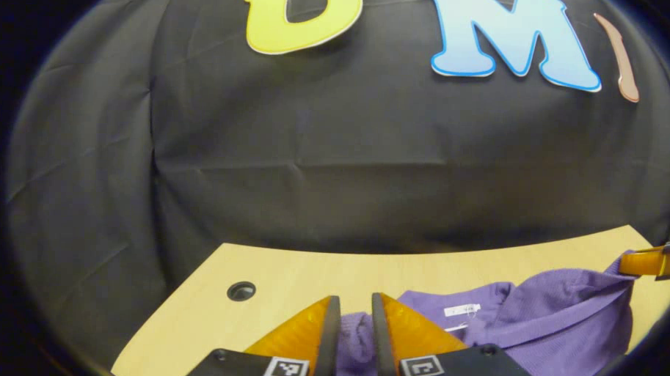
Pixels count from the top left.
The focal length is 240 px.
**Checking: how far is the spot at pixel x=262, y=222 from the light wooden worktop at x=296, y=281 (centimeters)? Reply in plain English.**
It comes to 26.8 centimetres.

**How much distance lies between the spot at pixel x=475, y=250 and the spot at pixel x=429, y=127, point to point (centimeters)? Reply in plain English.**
Somewhere around 32.3 centimetres.

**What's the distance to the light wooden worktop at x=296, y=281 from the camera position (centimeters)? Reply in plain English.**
About 39.2 centimetres.

